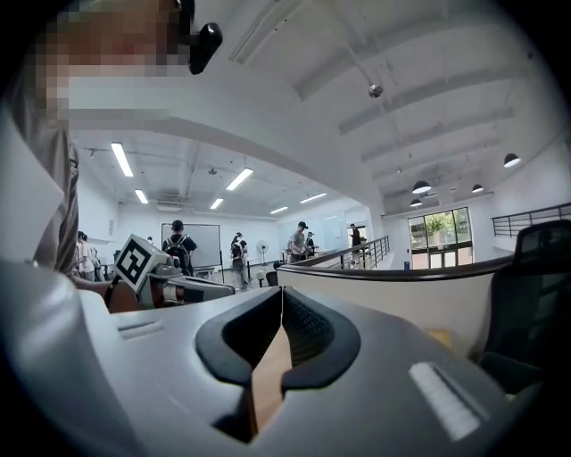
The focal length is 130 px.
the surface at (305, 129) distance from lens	181 cm
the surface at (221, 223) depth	611 cm
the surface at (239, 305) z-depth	7 cm
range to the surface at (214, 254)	276 cm
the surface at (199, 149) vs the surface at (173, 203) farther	The surface at (173, 203)
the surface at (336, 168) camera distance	233 cm
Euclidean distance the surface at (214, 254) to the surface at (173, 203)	414 cm
